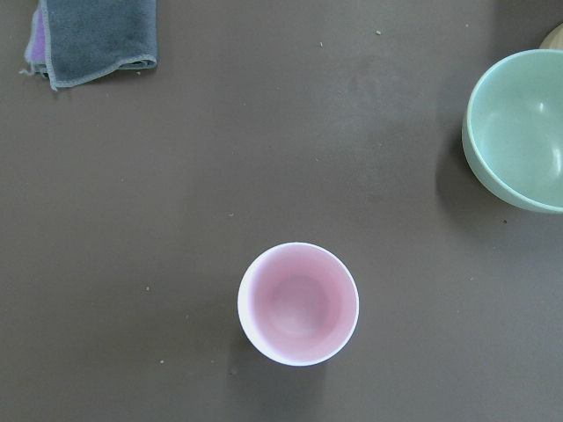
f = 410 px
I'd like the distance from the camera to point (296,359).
Approx. 25.8 centimeters.
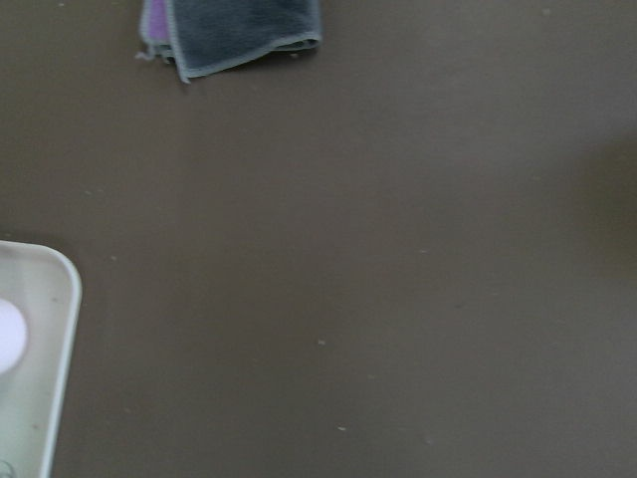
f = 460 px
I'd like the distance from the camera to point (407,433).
Approx. 31.4 centimeters.
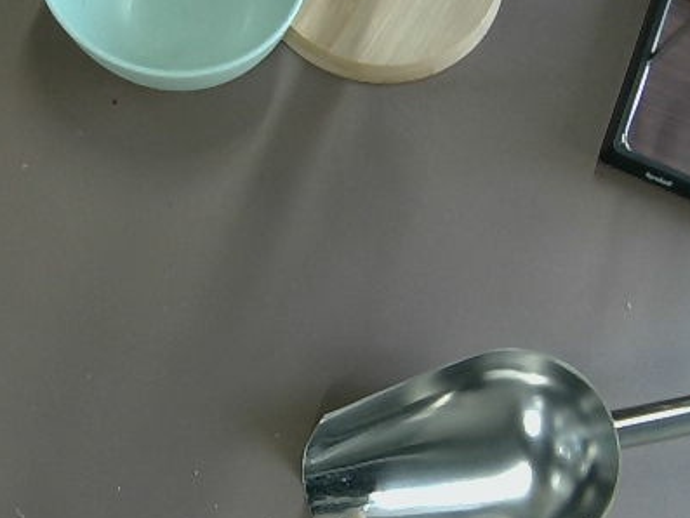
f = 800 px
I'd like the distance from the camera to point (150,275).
Approx. 41.5 centimeters.
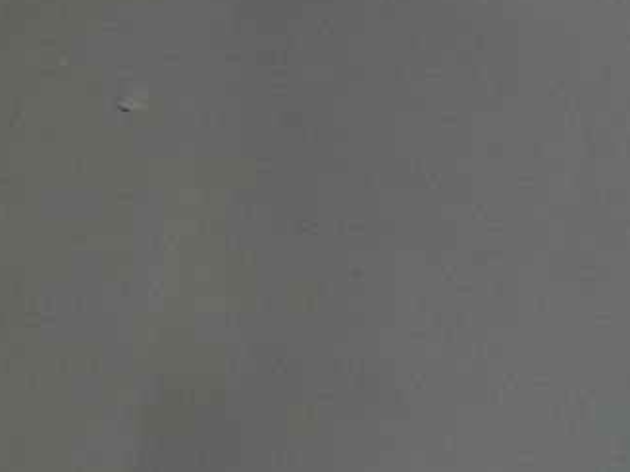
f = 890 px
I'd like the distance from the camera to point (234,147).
Approx. 21.0 centimeters.
